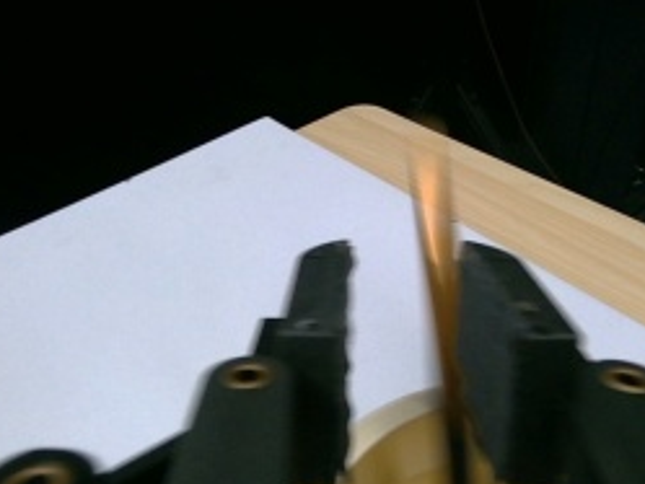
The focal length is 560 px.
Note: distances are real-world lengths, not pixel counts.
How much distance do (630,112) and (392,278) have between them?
1006 millimetres

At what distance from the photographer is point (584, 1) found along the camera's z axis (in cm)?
104.8

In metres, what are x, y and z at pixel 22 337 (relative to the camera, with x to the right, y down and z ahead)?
(-0.160, 0.051, 0.306)

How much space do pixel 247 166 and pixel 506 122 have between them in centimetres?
101.6

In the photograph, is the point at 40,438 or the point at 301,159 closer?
the point at 40,438

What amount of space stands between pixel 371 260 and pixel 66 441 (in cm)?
17.4

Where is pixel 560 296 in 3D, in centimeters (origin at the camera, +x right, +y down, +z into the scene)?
(12.1, 2.8, 27.9)

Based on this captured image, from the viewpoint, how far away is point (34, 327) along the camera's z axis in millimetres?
311

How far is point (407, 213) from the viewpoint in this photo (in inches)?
13.60

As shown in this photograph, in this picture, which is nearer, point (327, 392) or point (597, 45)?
point (327, 392)

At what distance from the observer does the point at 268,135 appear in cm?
44.1

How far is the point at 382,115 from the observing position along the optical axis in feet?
1.595

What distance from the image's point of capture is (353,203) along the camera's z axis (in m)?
0.360

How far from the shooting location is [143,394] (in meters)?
0.265

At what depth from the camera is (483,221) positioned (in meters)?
0.363

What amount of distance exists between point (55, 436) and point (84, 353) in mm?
47

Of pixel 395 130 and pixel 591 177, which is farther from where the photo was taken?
pixel 591 177
